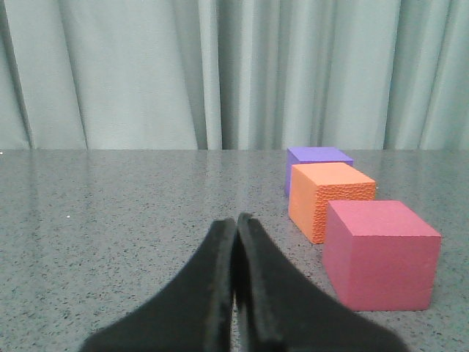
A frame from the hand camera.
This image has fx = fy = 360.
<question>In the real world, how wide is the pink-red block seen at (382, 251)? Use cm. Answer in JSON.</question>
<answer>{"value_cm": 8.4}</answer>
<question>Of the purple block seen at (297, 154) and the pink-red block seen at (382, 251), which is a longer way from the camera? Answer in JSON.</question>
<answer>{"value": "purple block"}</answer>
